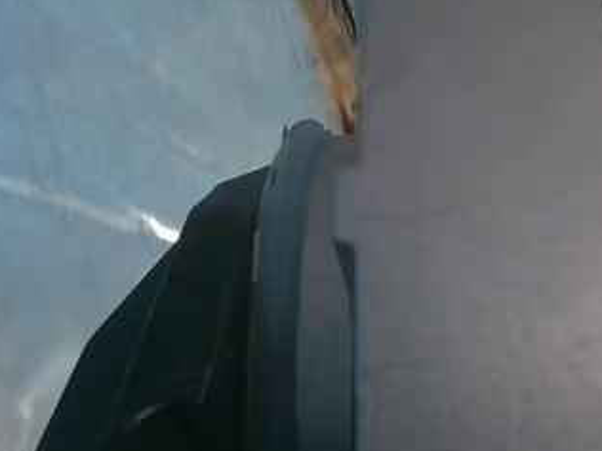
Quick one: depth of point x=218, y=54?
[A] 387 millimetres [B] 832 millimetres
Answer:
A
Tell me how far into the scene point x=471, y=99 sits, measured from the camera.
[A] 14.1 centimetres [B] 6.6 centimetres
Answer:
B
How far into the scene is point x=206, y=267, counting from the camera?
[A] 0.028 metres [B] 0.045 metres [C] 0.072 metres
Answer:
C
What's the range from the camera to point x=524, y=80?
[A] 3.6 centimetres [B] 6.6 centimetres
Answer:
B
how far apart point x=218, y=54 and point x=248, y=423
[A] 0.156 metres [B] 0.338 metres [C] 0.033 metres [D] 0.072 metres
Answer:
B
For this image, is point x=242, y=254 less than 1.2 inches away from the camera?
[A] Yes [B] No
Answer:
B
